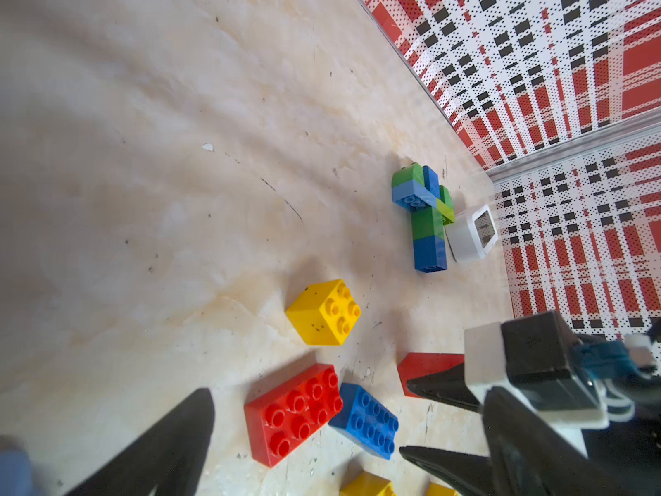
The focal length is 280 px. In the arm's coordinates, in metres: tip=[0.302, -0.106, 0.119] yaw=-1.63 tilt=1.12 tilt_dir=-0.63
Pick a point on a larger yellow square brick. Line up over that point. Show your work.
Larger yellow square brick: at (323, 314)
Spot straight below the gripper: (211, 389)
Offset right in the image ≈ 0.049 m
Offset up in the image ≈ 0.041 m
Image right, in the arm's axes = (cos(yaw), sin(yaw)) = (cos(-1.63), sin(-1.63)) = (-0.059, -0.998)
Image up, in the arm's axes = (-sin(yaw), cos(yaw)) = (0.998, -0.059)
Move = offset right × image right + offset up × image up = 0.049 × (-0.059, -0.998) + 0.041 × (0.998, -0.059) = (0.038, -0.051) m
New position = tip + move = (0.302, -0.106) + (0.038, -0.051) = (0.340, -0.157) m
Length of the move = √(0.038² + (-0.051)²) = 0.064 m
Lined up before moving (within 0.02 m)? 0.064 ≥ 0.02, so no
